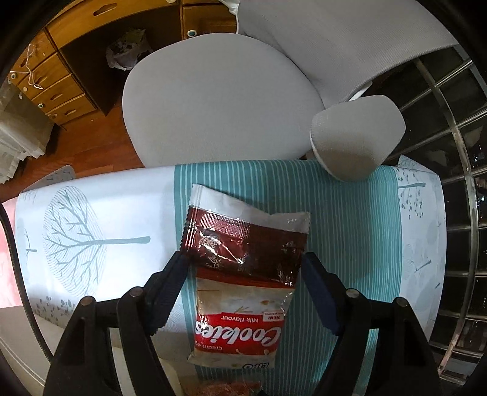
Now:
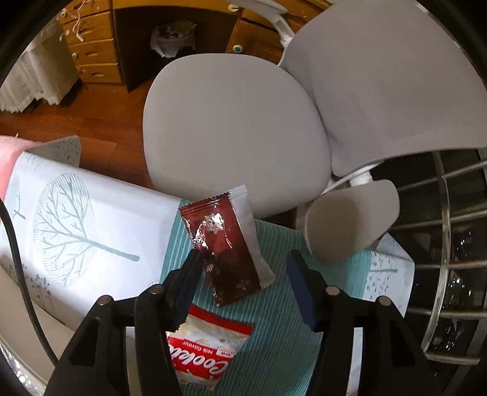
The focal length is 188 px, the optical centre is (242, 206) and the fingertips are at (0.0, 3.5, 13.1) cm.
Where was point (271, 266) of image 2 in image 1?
[293, 202]
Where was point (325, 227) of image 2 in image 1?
[336, 144]
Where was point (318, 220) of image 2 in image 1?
[326, 139]
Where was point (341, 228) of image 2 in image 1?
[353, 144]
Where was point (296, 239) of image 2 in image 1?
[310, 168]
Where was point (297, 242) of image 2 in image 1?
[312, 171]
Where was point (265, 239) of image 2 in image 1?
[277, 176]
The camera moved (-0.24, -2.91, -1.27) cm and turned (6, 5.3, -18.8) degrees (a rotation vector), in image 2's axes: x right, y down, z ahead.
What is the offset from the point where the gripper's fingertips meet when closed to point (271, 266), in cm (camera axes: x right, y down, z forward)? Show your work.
Match in image 1: (293, 202)
Lens distortion: too large to triangulate
Estimated depth ≈ 15.2 cm
Right of the camera ≈ 2.5 cm
Down from the camera ≈ 5.1 cm
Offset = (right, down, depth) - fingertips = (2.5, 5.1, 15.2) - (0.0, 3.5, 13.1) = (2.5, 1.6, 2.1) cm
Would the fingertips close on that exact spot? no
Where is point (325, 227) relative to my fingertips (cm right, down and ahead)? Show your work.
Match in image 1: (336, 144)
Lens distortion: too large to triangulate
Estimated depth ≈ 14.1 cm
Right of the camera ≈ 6.7 cm
Down from the camera ≈ 1.7 cm
Offset = (right, down, depth) - fingertips = (6.7, 1.7, 14.1) - (0.0, 3.5, 13.1) = (6.7, -1.8, 1.0) cm
Would the fingertips close on that exact spot? no
